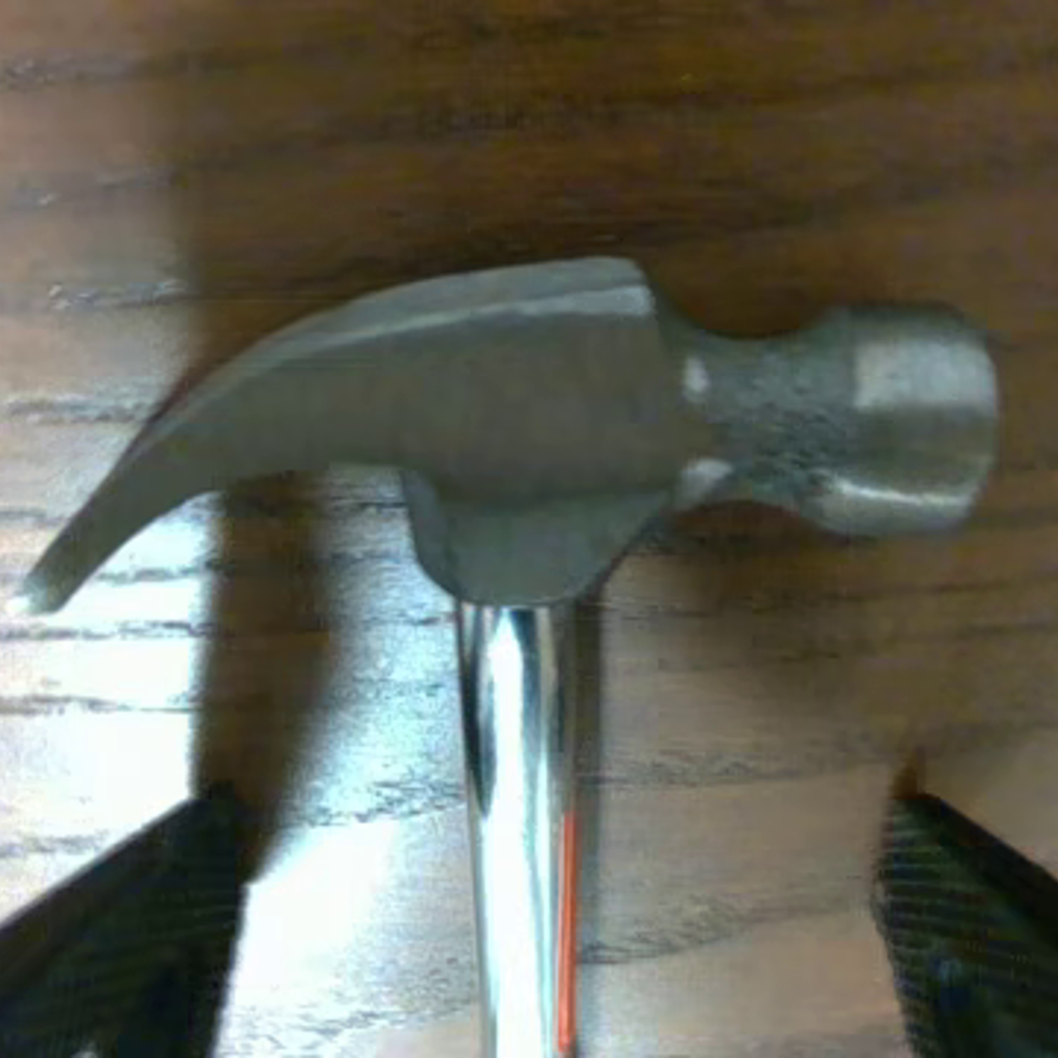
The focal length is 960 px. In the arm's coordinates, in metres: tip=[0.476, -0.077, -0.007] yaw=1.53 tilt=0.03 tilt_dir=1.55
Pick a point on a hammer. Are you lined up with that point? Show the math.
Hammer: pixel (574, 415)
Spot straight below the gripper: (553, 874)
Error right in the picture ~ 0.001 m
Error up in the picture ~ 0.052 m
Picture right, in the arm's axes = (cos(yaw), sin(yaw)) = (cos(1.53), sin(1.53)) = (0.041, 0.999)
Picture up, in the arm's axes = (-sin(yaw), cos(yaw)) = (-0.999, 0.041)
Move = error right * picture right + error up * picture up = 0.001 * (0.041, 0.999) + 0.052 * (-0.999, 0.041) = (-0.052, 0.003) m
New position = tip + move = (0.476, -0.077) + (-0.052, 0.003) = (0.424, -0.074) m
Length of the move = sqrt((-0.052)**2 + 0.003**2) = 0.052 m
Lined up (within 0.02 m)? 0.052 >= 0.02, so no
